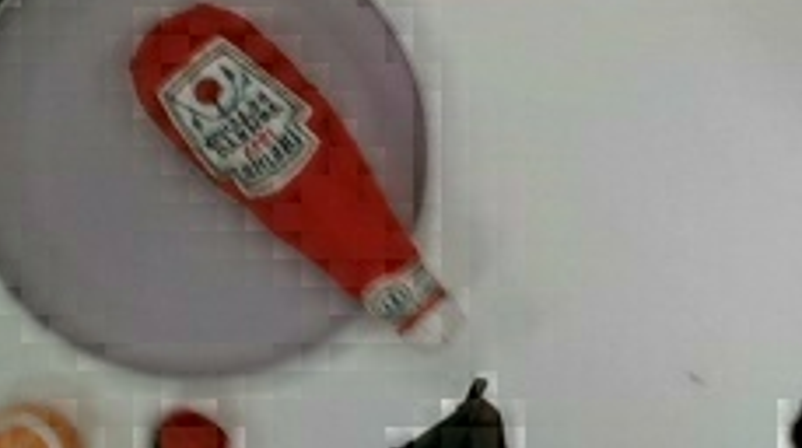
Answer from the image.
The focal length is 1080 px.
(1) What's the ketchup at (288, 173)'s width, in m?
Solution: Maybe 0.061 m.
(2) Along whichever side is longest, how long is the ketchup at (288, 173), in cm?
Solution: 21.0 cm.
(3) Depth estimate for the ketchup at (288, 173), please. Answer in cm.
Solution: 52.9 cm, roughly.
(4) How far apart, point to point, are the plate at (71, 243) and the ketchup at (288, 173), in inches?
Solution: Close to 5.0 in.
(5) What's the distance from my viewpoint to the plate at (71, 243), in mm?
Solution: Looks like 564 mm.
